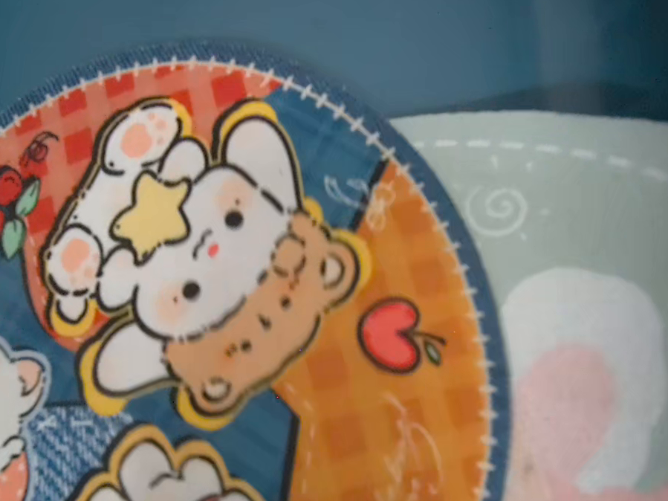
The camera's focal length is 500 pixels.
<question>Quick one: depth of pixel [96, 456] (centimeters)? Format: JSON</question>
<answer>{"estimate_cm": 11.5}</answer>
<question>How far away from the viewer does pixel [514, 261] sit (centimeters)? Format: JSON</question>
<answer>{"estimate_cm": 12.3}</answer>
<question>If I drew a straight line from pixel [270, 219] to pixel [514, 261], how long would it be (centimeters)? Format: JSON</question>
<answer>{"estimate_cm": 5.8}</answer>
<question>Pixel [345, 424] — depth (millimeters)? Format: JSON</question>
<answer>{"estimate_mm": 114}</answer>
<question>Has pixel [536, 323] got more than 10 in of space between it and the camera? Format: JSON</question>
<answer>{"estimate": false}</answer>
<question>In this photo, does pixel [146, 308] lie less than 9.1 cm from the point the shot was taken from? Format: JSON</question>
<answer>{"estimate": false}</answer>
